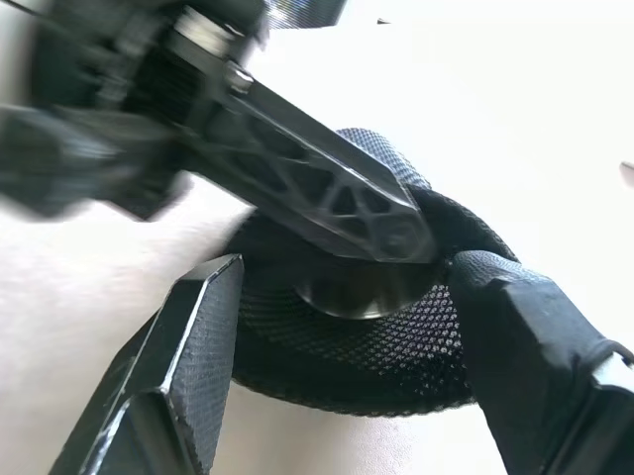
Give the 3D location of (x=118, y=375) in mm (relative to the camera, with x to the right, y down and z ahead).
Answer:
(-28, 20, 56)

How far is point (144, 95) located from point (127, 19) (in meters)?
0.015

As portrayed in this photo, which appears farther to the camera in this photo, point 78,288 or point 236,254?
point 78,288

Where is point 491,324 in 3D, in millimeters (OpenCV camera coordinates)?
(31, 15, 67)

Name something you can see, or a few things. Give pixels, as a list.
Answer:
- slick rigid metal cup (356, 294)

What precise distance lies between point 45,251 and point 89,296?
4.1 centimetres

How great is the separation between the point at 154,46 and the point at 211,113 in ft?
0.058

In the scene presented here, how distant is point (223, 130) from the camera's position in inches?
3.50

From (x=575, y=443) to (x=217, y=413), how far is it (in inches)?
2.13

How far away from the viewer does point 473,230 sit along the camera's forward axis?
0.101 metres

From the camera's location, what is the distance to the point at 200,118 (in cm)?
8.9

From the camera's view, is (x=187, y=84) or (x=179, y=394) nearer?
(x=179, y=394)

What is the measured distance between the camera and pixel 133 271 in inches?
7.05

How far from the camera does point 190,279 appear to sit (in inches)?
2.79

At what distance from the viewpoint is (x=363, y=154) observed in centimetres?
8.7

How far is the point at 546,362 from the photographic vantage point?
0.055m

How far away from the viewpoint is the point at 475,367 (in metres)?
0.075
